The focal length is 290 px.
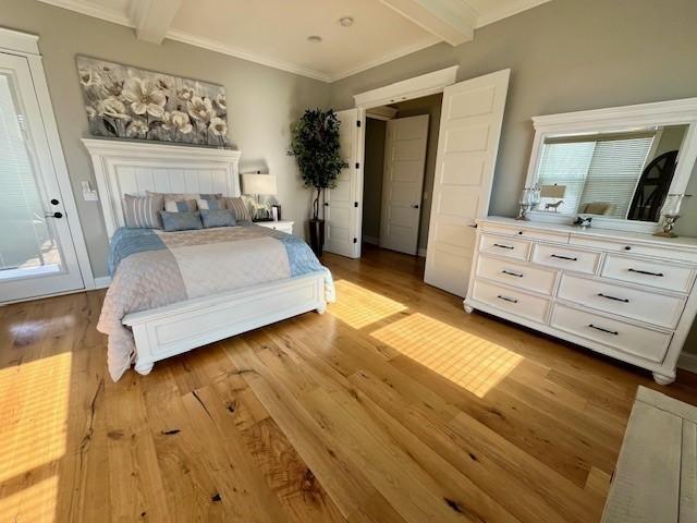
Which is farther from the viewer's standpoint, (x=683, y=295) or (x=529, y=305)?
(x=529, y=305)

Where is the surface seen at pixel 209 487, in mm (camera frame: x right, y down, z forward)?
(-593, 965, 1247)

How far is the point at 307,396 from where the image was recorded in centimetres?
179

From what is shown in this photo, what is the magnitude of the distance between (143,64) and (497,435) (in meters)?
4.65

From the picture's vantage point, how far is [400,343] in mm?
2379

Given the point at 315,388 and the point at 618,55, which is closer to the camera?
the point at 315,388

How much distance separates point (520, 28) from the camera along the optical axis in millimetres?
2633

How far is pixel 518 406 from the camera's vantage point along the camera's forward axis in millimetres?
1755

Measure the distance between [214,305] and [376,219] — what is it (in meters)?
4.30

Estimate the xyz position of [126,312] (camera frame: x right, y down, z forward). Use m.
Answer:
(-1.38, 0.32, 1.82)

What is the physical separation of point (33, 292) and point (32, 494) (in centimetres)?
268

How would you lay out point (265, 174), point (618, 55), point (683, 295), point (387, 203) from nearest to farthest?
point (683, 295)
point (618, 55)
point (265, 174)
point (387, 203)

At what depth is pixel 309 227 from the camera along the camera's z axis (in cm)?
488

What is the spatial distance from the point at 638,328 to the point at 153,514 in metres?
2.96

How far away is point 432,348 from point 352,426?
1020 millimetres

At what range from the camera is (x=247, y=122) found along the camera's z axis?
13.3 ft

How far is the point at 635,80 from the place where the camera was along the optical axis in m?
2.15

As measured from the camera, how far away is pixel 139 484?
125cm

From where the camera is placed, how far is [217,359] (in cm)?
213

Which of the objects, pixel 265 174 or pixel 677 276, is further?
pixel 265 174

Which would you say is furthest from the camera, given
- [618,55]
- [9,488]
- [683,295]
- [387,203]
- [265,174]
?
[387,203]

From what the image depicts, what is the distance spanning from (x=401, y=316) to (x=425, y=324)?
25cm

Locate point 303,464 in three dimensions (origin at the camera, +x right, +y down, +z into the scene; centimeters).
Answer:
(-21, 95, 136)
